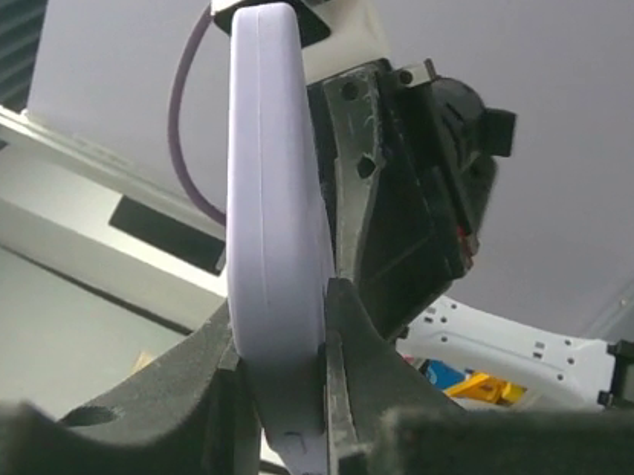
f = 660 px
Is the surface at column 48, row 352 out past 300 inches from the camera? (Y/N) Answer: N.
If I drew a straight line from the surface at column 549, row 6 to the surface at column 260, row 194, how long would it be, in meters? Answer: About 0.713 meters, straight-line.
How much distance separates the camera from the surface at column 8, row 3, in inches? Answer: Somewhere near 127.1 inches.
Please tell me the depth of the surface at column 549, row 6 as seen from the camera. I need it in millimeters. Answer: About 715 millimeters.
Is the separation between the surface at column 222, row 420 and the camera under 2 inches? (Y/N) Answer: N.
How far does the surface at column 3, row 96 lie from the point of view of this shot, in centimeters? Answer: Around 354.0 centimeters.
